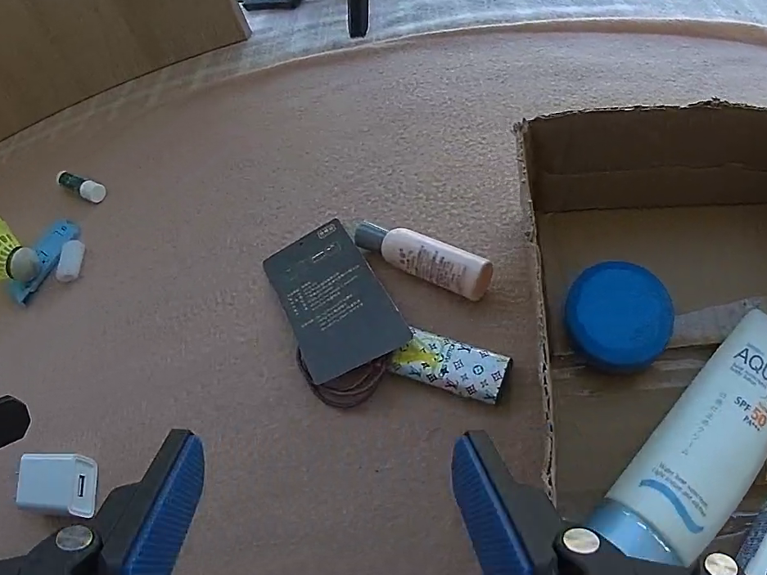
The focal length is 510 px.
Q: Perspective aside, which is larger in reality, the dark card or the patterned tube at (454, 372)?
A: dark card
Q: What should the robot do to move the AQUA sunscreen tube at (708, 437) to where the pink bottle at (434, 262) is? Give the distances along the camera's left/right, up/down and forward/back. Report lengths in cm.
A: 8.9 to the left; 6.9 up; 8.9 forward
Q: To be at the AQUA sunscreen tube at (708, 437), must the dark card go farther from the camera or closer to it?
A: closer
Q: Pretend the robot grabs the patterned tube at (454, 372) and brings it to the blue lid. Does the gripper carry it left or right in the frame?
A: right
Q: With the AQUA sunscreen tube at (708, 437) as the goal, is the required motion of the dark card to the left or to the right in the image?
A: right
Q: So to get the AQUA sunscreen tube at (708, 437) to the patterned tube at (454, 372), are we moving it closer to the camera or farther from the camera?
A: farther
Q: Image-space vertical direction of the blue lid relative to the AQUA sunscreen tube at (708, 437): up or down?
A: up
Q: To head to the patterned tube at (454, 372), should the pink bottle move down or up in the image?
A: down
